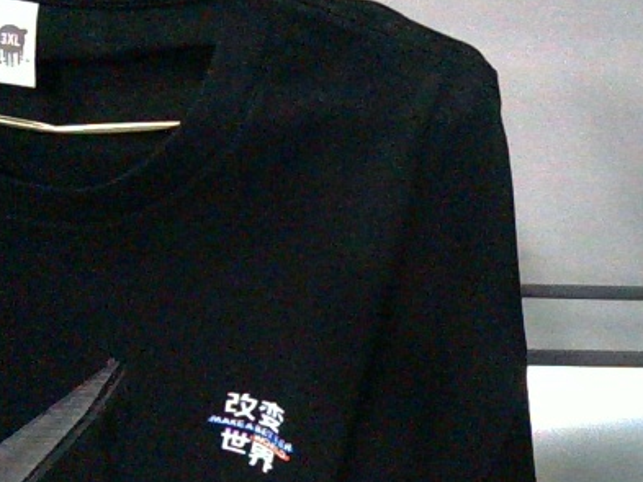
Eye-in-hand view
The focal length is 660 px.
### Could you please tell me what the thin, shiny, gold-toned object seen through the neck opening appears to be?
Part of a hanger

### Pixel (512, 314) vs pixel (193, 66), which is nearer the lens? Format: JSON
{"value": "pixel (193, 66)"}

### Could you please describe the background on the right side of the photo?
It is a plain, pale grey background with two dark horizontal bars across it.

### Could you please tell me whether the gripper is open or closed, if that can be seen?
I'm afraid it can't be determined, as too little of the gripper is clearly in view.

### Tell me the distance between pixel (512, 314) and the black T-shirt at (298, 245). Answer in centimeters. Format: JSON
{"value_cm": 11.1}

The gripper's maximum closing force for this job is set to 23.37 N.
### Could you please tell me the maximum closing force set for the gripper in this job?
The maximum closing force is set to 23.37 N.

